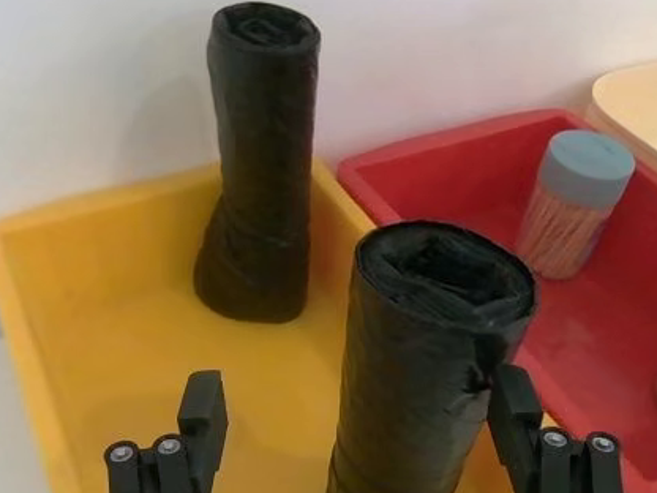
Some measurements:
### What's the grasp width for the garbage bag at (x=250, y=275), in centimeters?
Just about 4.3 centimeters.

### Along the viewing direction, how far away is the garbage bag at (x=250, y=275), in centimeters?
Around 33.8 centimeters.

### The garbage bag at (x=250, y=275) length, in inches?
About 6.4 inches.

